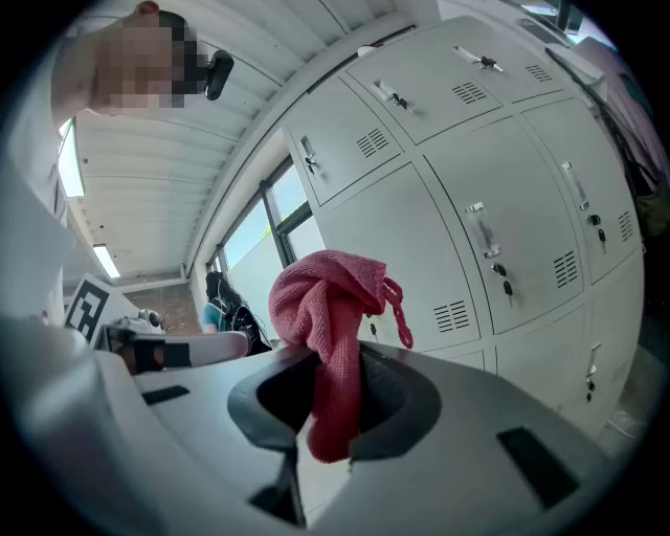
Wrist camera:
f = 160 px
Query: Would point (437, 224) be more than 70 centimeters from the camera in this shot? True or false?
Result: False
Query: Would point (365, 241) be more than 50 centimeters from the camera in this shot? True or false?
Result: False
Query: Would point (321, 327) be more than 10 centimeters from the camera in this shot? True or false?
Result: False
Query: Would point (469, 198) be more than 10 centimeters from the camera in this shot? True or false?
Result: True
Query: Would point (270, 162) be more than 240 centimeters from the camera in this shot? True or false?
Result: False
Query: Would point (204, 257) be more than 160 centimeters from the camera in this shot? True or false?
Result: True
